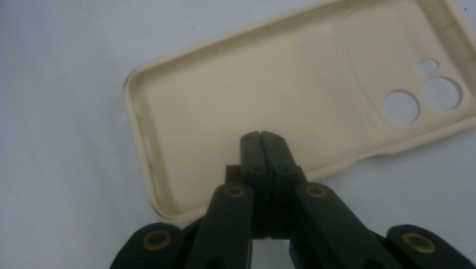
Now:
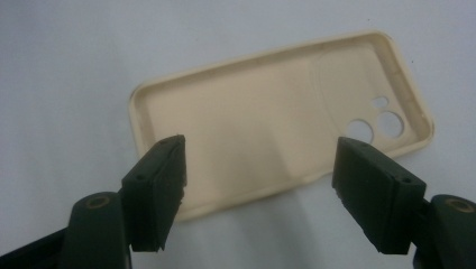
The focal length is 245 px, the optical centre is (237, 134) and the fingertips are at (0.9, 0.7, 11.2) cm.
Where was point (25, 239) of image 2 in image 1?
out of view
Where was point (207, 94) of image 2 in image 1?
[211, 75]
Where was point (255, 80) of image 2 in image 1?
[266, 54]
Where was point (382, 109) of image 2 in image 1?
[430, 75]
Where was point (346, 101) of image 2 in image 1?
[380, 69]
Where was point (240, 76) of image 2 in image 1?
[248, 52]
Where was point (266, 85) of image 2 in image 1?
[280, 59]
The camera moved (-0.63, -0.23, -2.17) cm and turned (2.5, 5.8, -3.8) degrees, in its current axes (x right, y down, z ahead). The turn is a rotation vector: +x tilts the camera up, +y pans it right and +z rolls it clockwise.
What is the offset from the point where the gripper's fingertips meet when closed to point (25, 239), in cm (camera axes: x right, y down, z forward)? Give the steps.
In image 1: out of view, so can't triangulate
Depth by eye ≈ 12.8 cm
Right of the camera = (x − centre x) × depth / focal length = (25 − 237) × 12.8 / 245 = -11.1 cm
Down from the camera = (y − centre y) × depth / focal length = (239 − 134) × 12.8 / 245 = 5.5 cm
Offset = (right, down, depth) − fingertips = (-11.1, 5.5, 12.8) − (0.9, 0.7, 11.2) = (-12.0, 4.8, 1.6) cm
Between the fingers? no
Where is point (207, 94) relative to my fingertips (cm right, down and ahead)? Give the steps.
In image 1: (211, 75)
Lens distortion: small
Without the rotation = (211, 75) rotated by (-2.5, -5.8, 3.8) degrees = (190, 83)
Parallax in x = 190 − 207 = -17 px
Pixels from centre = 190 − 237 = -47 px
Depth = (focal length × move right − pixels from centre × move ahead) / parallax = (245 × (-0.63) − (-47) × (-2.17)) / (-17) = (-154.35 − 101.99) / (-17) = -256.34 / (-17) = 15.1 cm
Right of the camera = (x − centre x) × depth / focal length = (207 − 237) × 15.1 / 245 = -1.8 cm
Down from the camera = (y − centre y) × depth / focal length = (94 − 134) × 15.1 / 245 = -2.5 cm
Offset = (right, down, depth) − fingertips = (-1.8, -2.5, 15.1) − (0.9, 0.7, 11.2) = (-2.7, -3.2, 3.9) cm
Between the fingers? no
